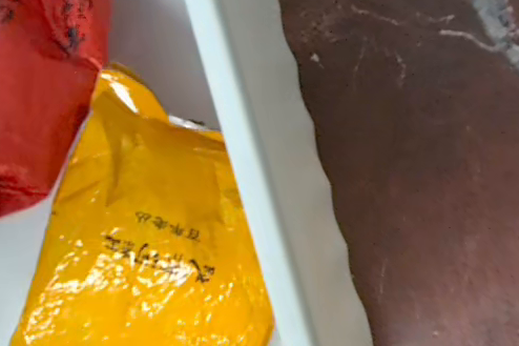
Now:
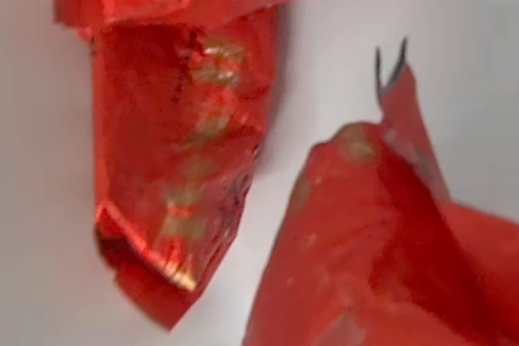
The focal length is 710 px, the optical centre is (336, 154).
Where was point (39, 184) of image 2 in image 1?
out of view
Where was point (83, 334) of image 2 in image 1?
out of view
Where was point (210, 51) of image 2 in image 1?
out of view
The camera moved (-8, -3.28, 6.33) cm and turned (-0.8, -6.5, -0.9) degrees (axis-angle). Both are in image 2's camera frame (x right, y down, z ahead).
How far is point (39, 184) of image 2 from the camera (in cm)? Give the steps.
Same point in image 1: out of view, so can't triangulate
Depth ~ 15.2 cm
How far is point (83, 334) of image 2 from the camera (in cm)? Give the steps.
Same point in image 1: out of view, so can't triangulate
Depth ~ 15.3 cm
